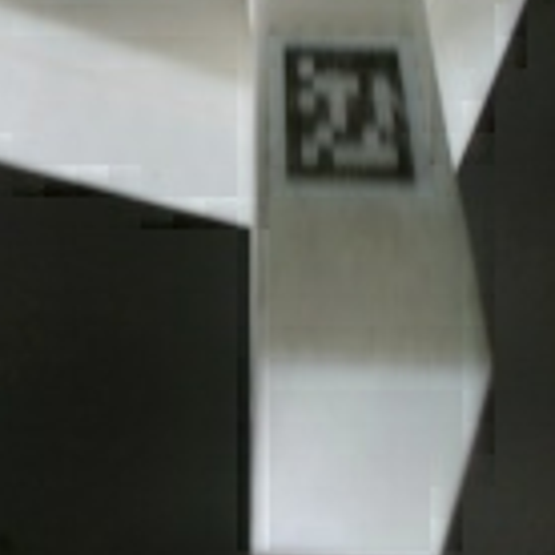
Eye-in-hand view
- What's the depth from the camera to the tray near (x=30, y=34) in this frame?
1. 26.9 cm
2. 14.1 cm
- 2
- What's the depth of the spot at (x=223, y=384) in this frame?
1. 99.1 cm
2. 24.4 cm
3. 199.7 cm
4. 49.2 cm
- 2
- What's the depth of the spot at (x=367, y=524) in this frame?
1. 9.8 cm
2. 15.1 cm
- 1
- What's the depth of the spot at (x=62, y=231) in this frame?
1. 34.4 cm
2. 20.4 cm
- 2
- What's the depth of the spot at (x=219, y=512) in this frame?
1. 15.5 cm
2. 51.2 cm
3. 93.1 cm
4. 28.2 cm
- 4
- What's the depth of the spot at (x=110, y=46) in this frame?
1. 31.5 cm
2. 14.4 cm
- 2
